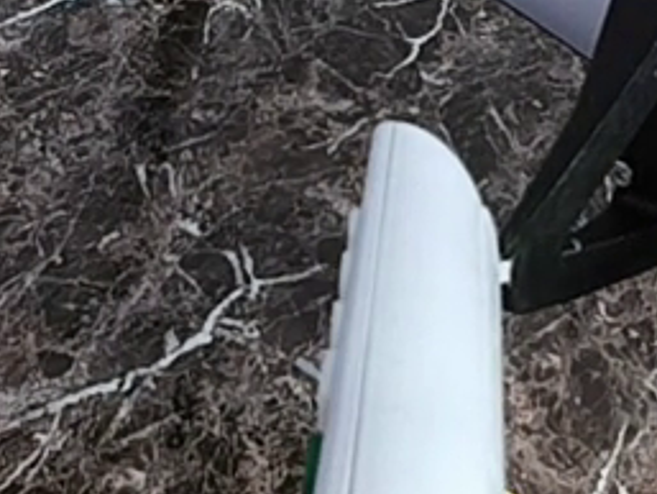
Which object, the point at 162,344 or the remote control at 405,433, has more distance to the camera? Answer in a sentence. The point at 162,344 sits farther back.
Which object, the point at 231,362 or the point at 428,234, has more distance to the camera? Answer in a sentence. The point at 231,362 sits farther back.
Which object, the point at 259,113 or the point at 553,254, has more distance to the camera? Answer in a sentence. The point at 259,113 sits farther back.
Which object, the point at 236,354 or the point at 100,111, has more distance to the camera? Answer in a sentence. The point at 100,111 sits farther back.
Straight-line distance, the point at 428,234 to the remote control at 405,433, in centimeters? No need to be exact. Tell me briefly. approx 4 cm
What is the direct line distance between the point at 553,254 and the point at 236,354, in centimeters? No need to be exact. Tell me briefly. Looks like 30 cm.
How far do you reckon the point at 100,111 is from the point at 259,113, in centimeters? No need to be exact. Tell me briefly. Approximately 10 cm.
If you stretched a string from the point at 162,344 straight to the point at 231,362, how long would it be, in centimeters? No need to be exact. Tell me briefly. About 4 cm, straight-line.
